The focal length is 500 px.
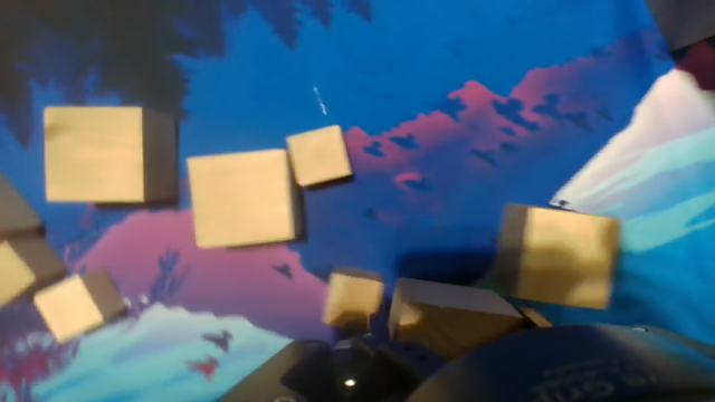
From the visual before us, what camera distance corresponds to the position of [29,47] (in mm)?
299

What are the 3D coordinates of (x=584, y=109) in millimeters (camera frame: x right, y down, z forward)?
(135, -57, 311)

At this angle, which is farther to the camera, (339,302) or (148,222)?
(148,222)

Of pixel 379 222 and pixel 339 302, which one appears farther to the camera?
pixel 379 222

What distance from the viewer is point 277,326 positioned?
31.9 cm

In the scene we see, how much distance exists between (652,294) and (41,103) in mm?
394

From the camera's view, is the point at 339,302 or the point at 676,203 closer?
the point at 339,302

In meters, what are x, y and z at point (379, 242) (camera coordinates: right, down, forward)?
(0.009, 0.025, 0.315)

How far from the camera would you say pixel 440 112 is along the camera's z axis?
30.9 centimetres

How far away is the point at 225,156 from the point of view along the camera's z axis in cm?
26.2

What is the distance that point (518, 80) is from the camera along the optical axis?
309 millimetres

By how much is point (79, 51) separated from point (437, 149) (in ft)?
0.73

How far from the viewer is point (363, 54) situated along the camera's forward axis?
30.6cm

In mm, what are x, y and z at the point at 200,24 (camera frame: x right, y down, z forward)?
(-98, -106, 301)

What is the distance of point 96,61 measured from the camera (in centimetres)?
30.1

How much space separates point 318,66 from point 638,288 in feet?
0.80

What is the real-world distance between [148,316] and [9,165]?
0.404ft

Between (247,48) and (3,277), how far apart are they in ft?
0.62

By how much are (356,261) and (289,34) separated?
0.14m

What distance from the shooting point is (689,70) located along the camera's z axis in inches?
12.26

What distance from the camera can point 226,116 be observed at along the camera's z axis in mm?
307
